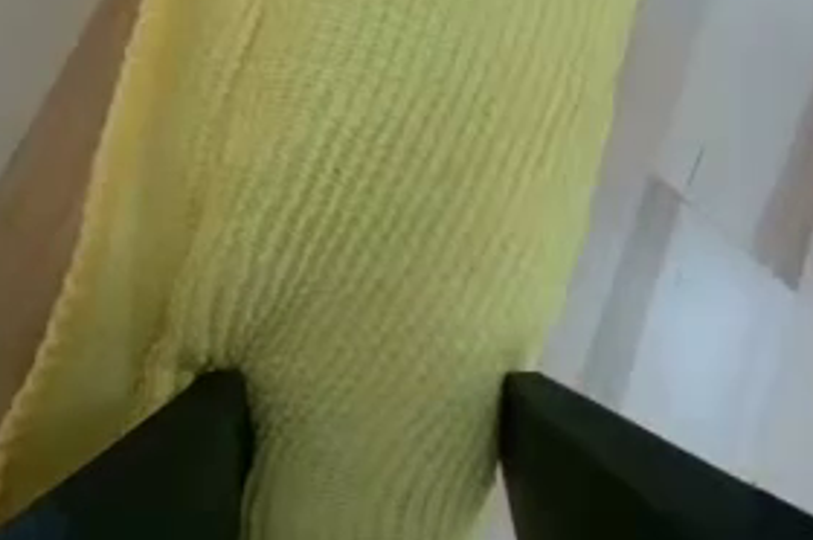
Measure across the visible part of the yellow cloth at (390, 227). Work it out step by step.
Actual size ≈ 5.4 cm
Endpoints: (106, 139), (563, 281)
Apparent size = √((563 - 106)² + (281 - 139)²) = 479 px
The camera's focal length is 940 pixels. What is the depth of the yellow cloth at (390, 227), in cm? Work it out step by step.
Depth = focal length × actual size / apparent size = 940 × 5.4 / 479 = 10.6 cm
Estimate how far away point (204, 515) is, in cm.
8.4
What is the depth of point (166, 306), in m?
0.099
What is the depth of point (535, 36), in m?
0.106
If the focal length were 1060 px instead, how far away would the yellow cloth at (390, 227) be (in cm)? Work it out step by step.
Depth = focal length × actual size / apparent size = 1060 × 5.4 / 479 = 11.9 cm
